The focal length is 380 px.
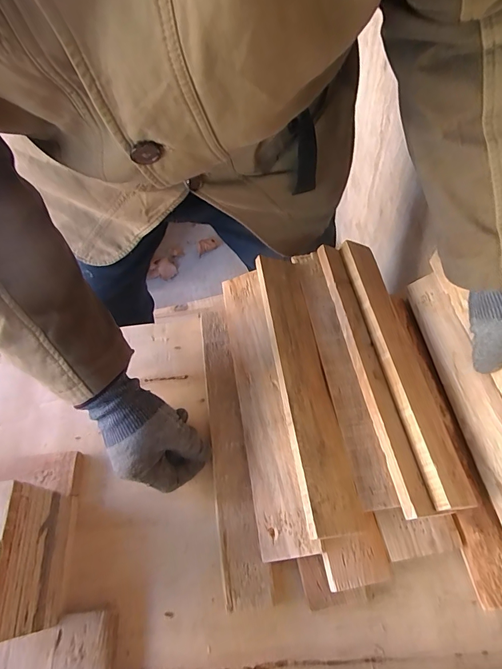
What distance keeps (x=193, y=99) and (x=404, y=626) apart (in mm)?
468

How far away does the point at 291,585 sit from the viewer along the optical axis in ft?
1.258

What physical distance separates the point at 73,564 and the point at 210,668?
0.564ft

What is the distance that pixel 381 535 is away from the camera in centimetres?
38.4

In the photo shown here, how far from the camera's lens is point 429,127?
0.327 meters

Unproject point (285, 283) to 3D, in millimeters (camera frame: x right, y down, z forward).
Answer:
(48, -71, 526)

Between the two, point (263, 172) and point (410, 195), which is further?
point (410, 195)

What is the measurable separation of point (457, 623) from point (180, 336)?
0.444 metres

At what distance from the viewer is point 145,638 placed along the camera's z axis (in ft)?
1.211

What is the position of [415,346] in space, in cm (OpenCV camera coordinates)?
(21.3, 1.5, 49.0)

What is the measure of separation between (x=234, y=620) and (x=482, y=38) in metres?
0.523

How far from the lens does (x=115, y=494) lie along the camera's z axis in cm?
44.2

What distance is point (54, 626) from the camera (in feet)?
1.183

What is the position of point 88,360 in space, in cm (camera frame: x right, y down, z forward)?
(-16.3, 2.6, 38.1)

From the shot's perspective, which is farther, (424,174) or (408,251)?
(408,251)

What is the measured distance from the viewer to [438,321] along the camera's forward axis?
1.589 feet

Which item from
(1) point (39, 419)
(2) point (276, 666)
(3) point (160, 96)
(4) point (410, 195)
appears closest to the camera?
(3) point (160, 96)

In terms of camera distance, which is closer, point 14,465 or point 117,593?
point 117,593

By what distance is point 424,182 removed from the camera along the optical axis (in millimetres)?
363

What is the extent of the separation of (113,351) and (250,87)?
0.292 m

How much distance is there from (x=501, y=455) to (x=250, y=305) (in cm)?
33.2

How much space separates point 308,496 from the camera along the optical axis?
0.367 m

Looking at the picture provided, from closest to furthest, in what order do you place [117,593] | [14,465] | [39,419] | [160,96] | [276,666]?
[160,96]
[276,666]
[117,593]
[14,465]
[39,419]
